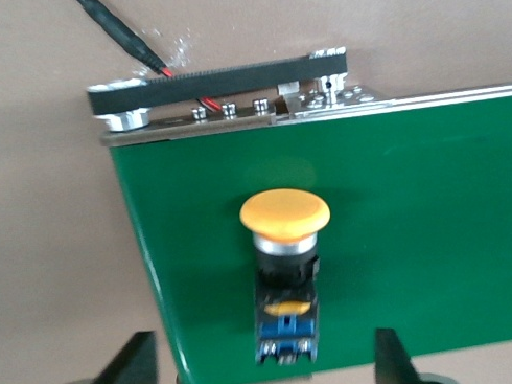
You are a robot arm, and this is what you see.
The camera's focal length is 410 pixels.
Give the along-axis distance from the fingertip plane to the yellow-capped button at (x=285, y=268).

Around 2.4 cm

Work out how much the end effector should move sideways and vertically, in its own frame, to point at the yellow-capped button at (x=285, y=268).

Right: 0.7 cm, then up: 2.4 cm

